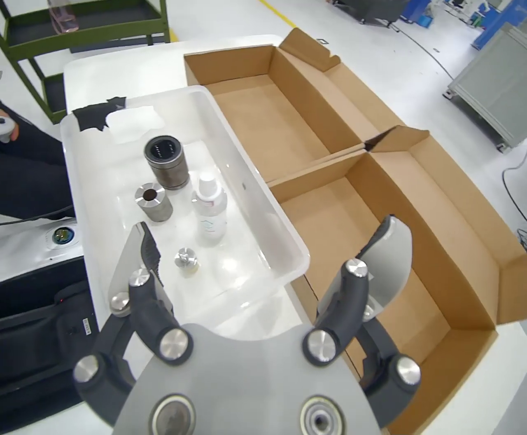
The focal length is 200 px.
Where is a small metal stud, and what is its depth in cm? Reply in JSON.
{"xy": [187, 261], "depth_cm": 23.3}
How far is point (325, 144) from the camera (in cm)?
40.6
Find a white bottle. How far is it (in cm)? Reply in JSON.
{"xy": [210, 209], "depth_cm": 20.7}
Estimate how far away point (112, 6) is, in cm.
85.2
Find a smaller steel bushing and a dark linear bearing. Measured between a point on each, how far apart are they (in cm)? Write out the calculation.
Smaller steel bushing: pixel (153, 201), depth ≈ 25.3 cm
Dark linear bearing: pixel (166, 163), depth ≈ 25.8 cm
Offset in the image plane ≈ 5.3 cm
Depth offset = 25.8 - 25.3 = 0.5 cm
Distance = √(offset in the image plane² + depth offset²) = √(5.3² + 0.5²) = 5.3 cm
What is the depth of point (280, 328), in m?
0.26
